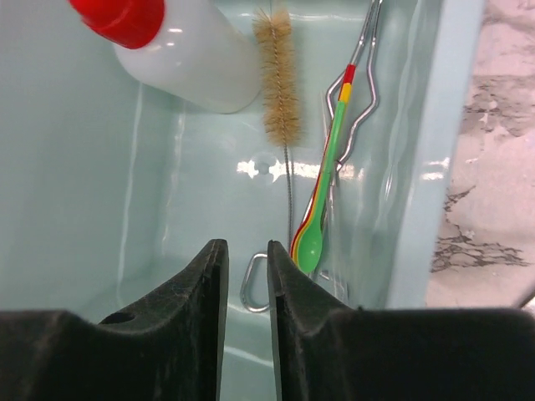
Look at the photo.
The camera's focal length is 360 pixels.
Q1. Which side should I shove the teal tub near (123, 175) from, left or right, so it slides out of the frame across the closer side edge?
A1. right

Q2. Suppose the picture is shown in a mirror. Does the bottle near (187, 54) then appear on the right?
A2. yes

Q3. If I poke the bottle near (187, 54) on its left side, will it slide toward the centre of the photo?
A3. yes

